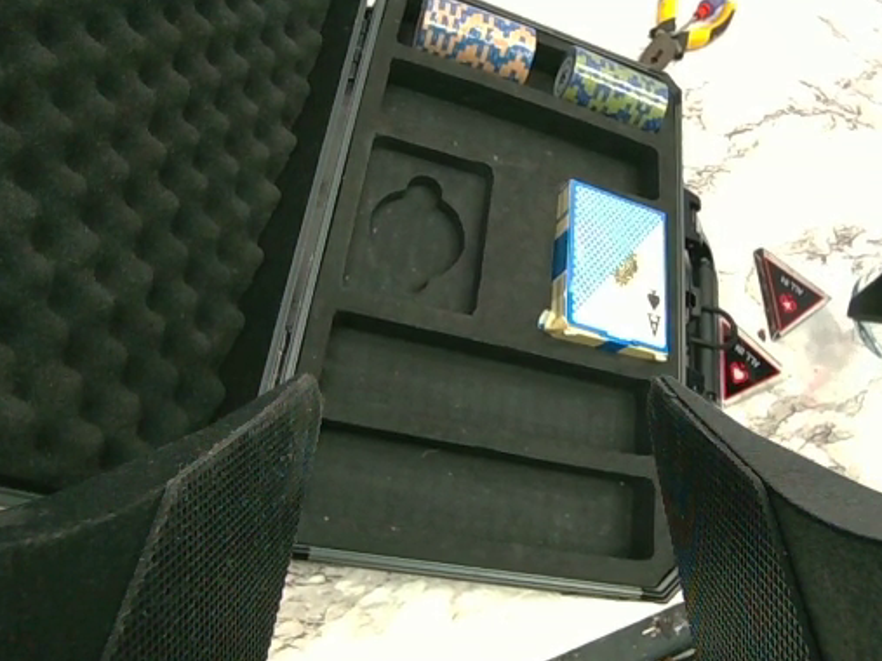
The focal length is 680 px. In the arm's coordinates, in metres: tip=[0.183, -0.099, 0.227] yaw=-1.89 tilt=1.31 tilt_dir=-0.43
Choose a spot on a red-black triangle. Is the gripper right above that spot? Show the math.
Red-black triangle: pixel (792, 296)
Where the gripper would land: (347, 502)
Error right in the image ~ 0.313 m
Error up in the image ~ 0.166 m
Image right, in the arm's axes = (cos(yaw), sin(yaw)) = (cos(-1.89), sin(-1.89)) = (-0.314, -0.949)
Image up, in the arm's axes = (-sin(yaw), cos(yaw)) = (0.949, -0.314)
Move = error right * image right + error up * image up = 0.313 * (-0.314, -0.949) + 0.166 * (0.949, -0.314) = (0.059, -0.349) m
Target = tip + move = (0.183, -0.099) + (0.059, -0.349) = (0.242, -0.448) m
Length of the move = sqrt(0.059**2 + (-0.349)**2) = 0.354 m
Lined up (within 0.02 m)? 0.354 >= 0.02, so no
